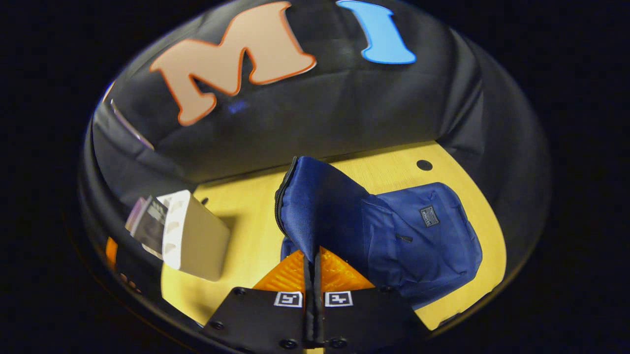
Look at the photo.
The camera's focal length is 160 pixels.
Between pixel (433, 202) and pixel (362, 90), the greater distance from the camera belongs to pixel (362, 90).
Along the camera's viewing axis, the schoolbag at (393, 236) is 0.246 m out.
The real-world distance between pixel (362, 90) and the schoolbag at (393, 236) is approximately 0.388 m.
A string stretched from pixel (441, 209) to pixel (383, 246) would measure 0.153 m.
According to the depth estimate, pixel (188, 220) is 0.236 m from the camera.
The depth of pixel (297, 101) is 0.332 m.
